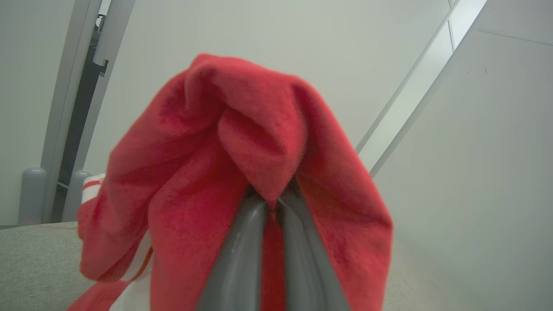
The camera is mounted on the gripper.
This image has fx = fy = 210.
Tell me the distance from the viewpoint to pixel (x=463, y=119). (Unit: mm) Answer in JSON. Answer: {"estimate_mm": 812}
Work out how far pixel (x=437, y=204) is from the camera's viewpoint. (Unit: mm) Answer in JSON. Answer: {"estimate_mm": 838}
In this photo, does pixel (x=117, y=50) lie less than 850 mm from the point the shot was taken from? Answer in JSON. Answer: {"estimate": true}
What depth does the camera see pixel (x=75, y=69) at in mm? Answer in JSON. Answer: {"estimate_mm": 373}
Please give distance of pixel (x=65, y=48) from pixel (x=117, y=50). (Unit: mm) Answer in JSON. Answer: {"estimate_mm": 79}
How far is pixel (x=58, y=92) from me, looking through this camera in mm? Answer in JSON. Answer: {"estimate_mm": 375}
From where this photo was taken, how far away is pixel (x=65, y=48) in mm? Answer in JSON. Answer: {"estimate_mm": 348}
